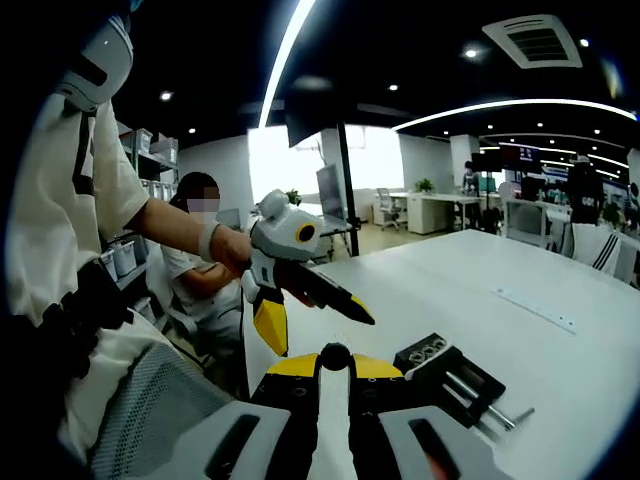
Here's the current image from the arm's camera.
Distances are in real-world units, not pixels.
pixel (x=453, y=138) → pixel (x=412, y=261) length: 6.12 m
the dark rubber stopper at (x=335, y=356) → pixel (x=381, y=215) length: 4.84 m
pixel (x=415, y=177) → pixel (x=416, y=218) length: 2.09 m
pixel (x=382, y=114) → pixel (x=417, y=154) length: 1.57 m
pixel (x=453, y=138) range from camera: 4.64 m
